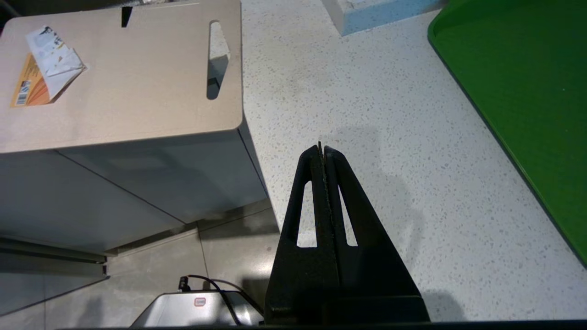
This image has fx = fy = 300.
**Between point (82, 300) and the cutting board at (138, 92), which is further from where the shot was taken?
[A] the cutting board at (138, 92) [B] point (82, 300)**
[B] point (82, 300)

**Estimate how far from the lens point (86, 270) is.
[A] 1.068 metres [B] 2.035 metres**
[A] 1.068 metres

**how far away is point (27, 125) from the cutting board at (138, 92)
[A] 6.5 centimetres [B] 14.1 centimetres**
[B] 14.1 centimetres

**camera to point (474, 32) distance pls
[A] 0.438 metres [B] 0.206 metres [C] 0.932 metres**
[A] 0.438 metres

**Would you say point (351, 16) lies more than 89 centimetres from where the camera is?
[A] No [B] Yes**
[A] No

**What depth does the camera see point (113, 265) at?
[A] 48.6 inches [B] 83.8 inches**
[A] 48.6 inches

